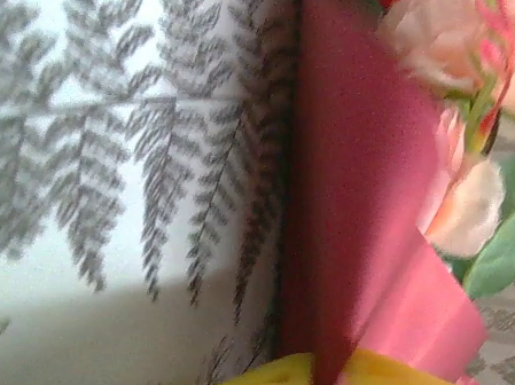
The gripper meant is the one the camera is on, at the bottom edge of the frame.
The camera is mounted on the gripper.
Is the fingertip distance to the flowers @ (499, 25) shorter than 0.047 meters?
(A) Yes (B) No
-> B
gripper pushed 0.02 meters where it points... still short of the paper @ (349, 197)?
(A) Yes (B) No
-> B
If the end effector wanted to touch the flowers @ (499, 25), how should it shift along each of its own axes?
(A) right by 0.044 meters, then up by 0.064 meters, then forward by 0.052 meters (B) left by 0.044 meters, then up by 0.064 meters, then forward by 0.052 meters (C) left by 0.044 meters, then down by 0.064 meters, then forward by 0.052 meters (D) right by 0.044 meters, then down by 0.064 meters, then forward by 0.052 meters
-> A
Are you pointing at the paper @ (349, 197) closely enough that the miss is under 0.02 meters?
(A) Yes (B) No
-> B
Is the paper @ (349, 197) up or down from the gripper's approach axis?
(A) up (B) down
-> A
